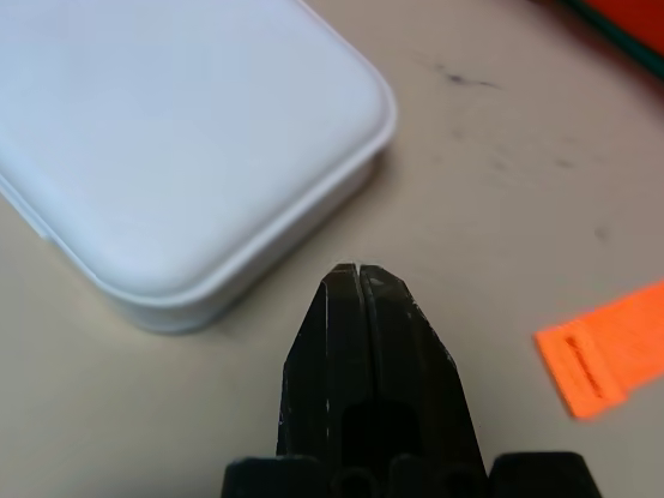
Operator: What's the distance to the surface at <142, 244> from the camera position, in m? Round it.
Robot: roughly 0.10 metres
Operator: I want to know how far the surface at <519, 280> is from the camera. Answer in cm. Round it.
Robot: roughly 15 centimetres
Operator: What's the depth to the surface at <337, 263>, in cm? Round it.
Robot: roughly 13 centimetres
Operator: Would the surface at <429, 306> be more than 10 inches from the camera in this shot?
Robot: no
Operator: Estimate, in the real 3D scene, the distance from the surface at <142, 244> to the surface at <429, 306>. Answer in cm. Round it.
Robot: roughly 8 centimetres
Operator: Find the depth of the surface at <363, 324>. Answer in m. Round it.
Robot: roughly 0.09 metres
